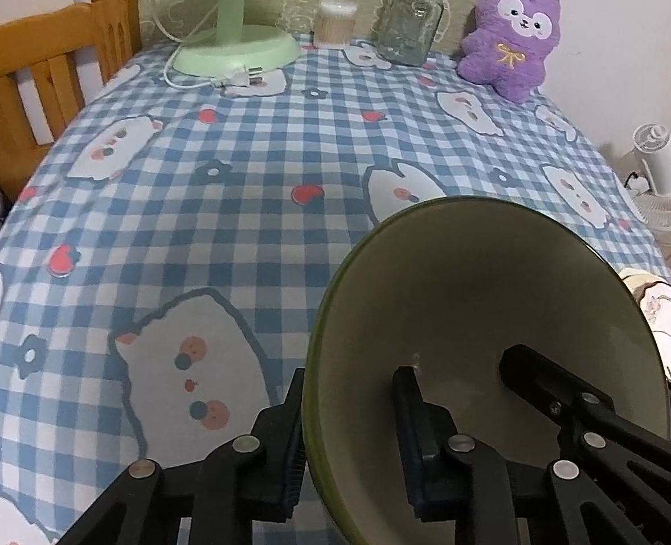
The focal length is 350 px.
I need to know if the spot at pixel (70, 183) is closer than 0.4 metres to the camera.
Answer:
yep
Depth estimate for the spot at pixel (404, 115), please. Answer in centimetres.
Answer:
34 centimetres
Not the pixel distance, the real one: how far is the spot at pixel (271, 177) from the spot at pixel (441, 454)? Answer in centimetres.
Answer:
23 centimetres
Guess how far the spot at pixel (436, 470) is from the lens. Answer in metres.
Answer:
0.07 metres
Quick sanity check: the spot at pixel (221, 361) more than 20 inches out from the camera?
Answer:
nope
